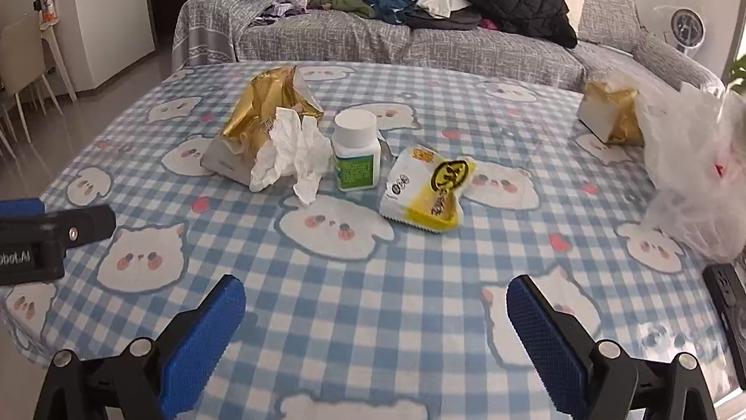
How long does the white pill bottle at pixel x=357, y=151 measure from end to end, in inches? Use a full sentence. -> The longest visible dimension of the white pill bottle at pixel x=357, y=151 is 2.9 inches.
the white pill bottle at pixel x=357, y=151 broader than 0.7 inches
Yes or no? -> yes
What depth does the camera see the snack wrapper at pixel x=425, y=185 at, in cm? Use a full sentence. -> Measured from the camera, the snack wrapper at pixel x=425, y=185 is 31.6 centimetres away.
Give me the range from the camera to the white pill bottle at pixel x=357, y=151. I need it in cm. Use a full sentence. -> Along the camera's viewing axis, the white pill bottle at pixel x=357, y=151 is 28.5 centimetres out.
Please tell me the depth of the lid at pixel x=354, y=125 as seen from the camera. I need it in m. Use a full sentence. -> The estimated depth of the lid at pixel x=354, y=125 from the camera is 0.277 metres.
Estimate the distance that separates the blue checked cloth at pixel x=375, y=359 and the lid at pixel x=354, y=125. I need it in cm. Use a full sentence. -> Between the blue checked cloth at pixel x=375, y=359 and the lid at pixel x=354, y=125, the distance is 18.7 centimetres.
